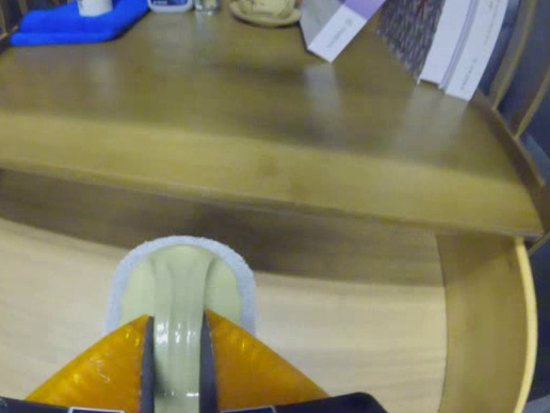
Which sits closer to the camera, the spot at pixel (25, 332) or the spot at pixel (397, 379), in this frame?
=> the spot at pixel (25, 332)
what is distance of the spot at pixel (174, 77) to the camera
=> 26 centimetres
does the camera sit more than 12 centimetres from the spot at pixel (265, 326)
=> yes
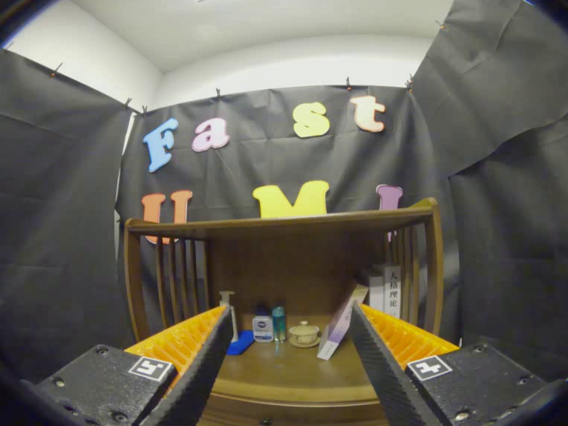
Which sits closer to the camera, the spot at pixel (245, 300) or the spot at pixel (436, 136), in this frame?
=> the spot at pixel (245, 300)
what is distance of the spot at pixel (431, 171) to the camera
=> 108 centimetres
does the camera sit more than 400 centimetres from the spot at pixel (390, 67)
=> no
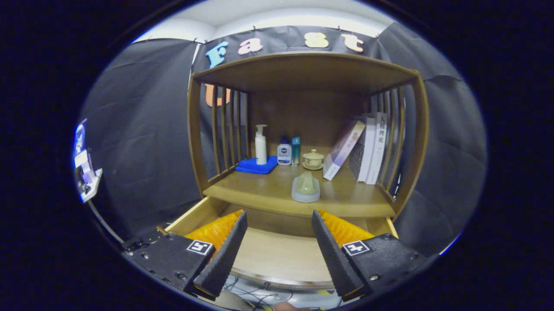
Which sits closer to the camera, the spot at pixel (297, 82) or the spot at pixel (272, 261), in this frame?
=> the spot at pixel (272, 261)
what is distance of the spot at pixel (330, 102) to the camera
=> 50 centimetres
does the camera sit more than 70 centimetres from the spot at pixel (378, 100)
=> no
